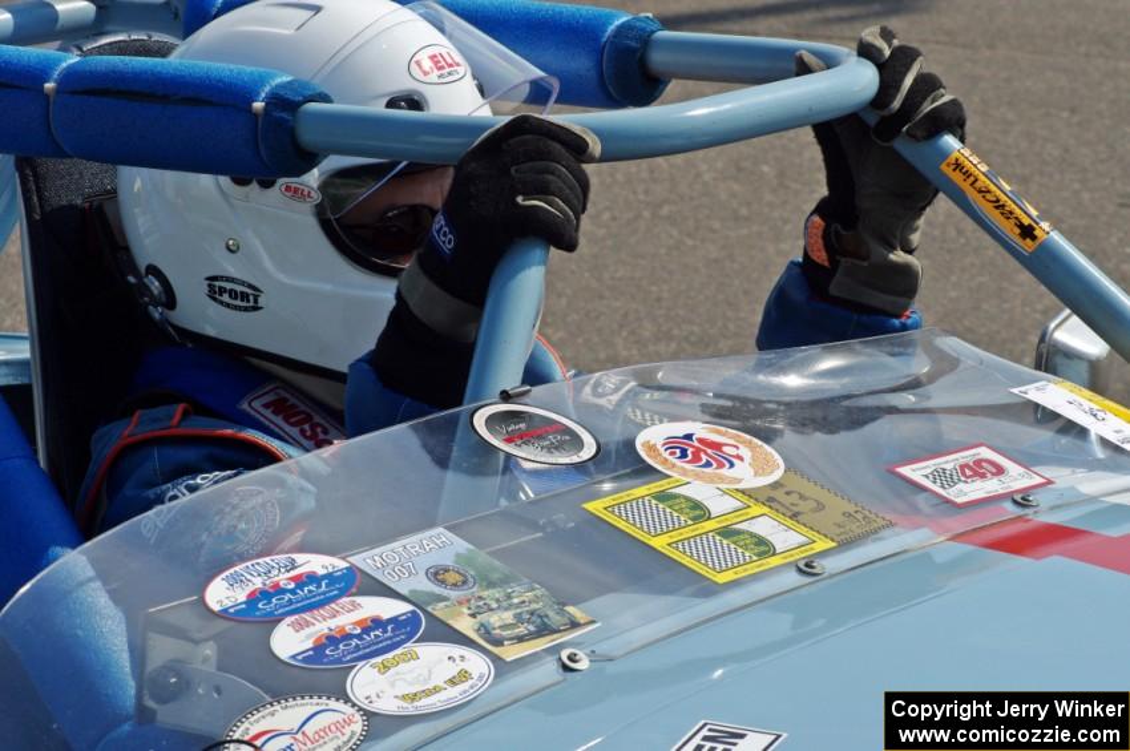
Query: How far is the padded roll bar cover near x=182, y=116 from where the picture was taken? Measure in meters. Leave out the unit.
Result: 1.81
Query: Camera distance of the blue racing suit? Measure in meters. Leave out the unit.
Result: 2.16
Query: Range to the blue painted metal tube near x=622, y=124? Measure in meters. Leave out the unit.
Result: 1.78
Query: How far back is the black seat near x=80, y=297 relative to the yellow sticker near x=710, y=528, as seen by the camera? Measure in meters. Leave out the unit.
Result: 0.60
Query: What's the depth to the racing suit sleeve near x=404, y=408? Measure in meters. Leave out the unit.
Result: 1.97
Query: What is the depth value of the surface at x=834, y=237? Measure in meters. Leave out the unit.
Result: 2.29
